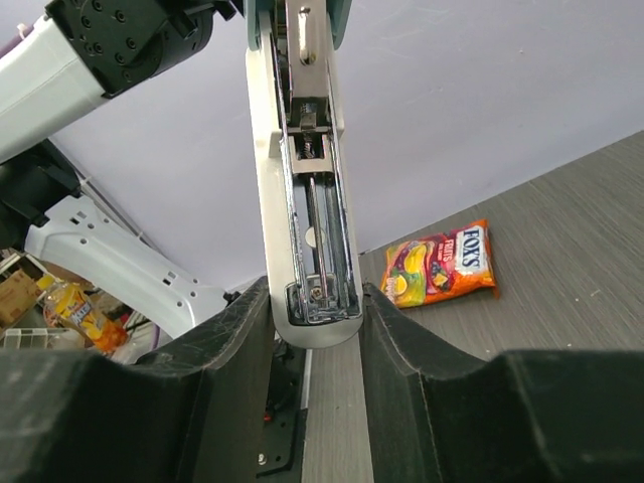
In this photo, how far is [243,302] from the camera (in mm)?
116

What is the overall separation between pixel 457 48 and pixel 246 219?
43.9cm

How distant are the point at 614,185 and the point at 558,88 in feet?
0.589

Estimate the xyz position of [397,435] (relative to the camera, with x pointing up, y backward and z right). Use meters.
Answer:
(-0.035, -0.070, 0.013)

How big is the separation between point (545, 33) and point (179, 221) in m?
0.657

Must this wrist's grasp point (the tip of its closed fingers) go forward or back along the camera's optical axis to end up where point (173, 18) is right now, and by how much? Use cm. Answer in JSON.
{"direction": "forward", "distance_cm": 6.4}

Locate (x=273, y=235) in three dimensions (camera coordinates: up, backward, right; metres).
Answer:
(0.002, -0.128, -0.016)

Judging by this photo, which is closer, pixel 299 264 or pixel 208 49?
pixel 299 264

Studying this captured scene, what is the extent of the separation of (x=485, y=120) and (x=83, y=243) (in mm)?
564

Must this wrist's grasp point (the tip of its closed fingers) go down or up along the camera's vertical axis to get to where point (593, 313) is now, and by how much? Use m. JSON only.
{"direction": "down", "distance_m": 0.051}

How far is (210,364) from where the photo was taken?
2.75 inches

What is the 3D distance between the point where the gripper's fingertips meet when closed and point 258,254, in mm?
626

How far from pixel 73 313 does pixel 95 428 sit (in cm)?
92.2

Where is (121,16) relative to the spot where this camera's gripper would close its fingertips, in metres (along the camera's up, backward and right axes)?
(0.140, -0.062, -0.107)

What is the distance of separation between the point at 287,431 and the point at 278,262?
37.9cm

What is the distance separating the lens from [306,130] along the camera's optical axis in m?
0.129

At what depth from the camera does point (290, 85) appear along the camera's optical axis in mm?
122

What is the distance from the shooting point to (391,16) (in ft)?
1.770

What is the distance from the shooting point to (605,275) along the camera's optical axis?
15.55 inches

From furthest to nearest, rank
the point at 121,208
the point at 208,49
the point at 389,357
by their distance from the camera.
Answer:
1. the point at 121,208
2. the point at 208,49
3. the point at 389,357

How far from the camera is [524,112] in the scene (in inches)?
23.38

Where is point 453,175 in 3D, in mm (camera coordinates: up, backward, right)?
(109, -655, 216)

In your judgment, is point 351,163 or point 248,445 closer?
point 248,445

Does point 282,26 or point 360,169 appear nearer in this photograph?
point 282,26

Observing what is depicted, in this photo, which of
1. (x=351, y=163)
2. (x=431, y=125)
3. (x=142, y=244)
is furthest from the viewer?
(x=351, y=163)

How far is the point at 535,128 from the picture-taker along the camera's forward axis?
0.605 m

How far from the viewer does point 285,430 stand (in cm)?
44.7
